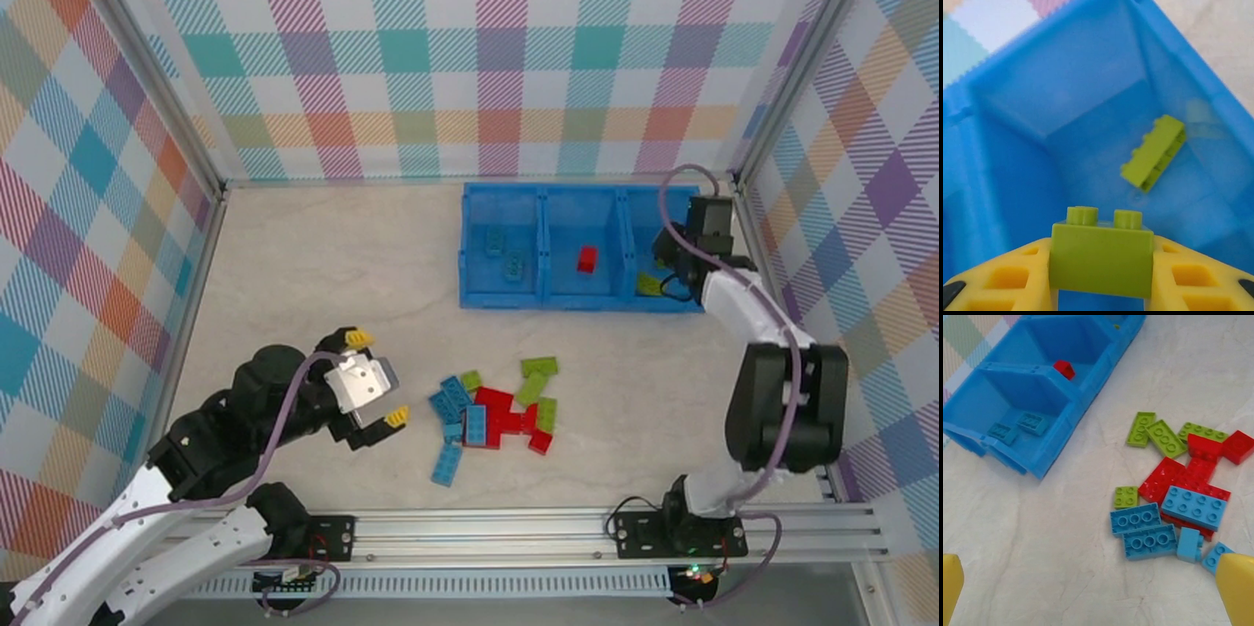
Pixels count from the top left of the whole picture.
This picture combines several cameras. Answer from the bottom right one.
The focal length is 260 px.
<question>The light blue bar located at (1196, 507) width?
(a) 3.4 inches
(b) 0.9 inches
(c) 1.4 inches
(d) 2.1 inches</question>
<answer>c</answer>
